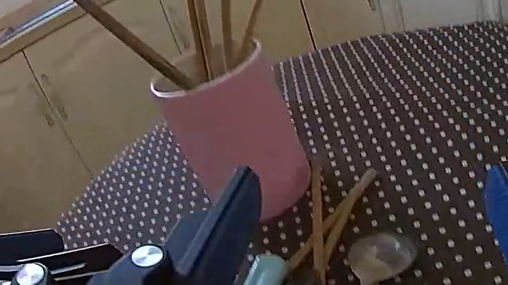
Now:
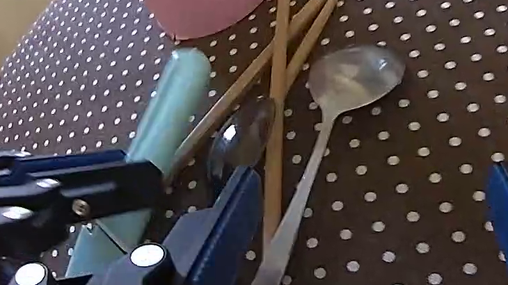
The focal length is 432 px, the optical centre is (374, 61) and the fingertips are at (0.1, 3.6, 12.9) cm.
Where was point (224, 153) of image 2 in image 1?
out of view
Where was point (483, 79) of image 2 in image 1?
[475, 252]
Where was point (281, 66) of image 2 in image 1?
[320, 245]
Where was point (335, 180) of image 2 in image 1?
out of view
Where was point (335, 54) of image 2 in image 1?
[364, 239]
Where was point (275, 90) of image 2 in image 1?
[318, 263]
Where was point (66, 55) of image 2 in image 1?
[127, 225]
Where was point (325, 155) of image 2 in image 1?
out of view
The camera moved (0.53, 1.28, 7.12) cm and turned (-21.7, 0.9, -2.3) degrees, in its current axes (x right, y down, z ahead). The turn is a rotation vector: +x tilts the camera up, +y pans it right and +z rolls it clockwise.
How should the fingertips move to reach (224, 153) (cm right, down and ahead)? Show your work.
Match in image 1: out of view, so can't triangulate
Depth ≈ 16.0 cm
Right of the camera ≈ -5.9 cm
Down from the camera ≈ 3.7 cm
From the fingertips = (right, down, depth) − fingertips = (-5.9, 3.7, 16.0) − (0.1, 3.6, 12.9) = (-6.0, 0.1, 3.1) cm
Would the fingertips close on that exact spot? no
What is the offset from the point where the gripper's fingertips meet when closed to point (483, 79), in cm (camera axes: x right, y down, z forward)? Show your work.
Match in image 1: (475, 252)
Lens distortion: too large to triangulate
Depth ≈ 17.2 cm
Right of the camera ≈ 4.5 cm
Down from the camera ≈ 0.8 cm
From the fingertips = (right, down, depth) − fingertips = (4.5, 0.8, 17.2) − (0.1, 3.6, 12.9) = (4.4, -2.8, 4.3) cm
Would the fingertips close on that exact spot? no
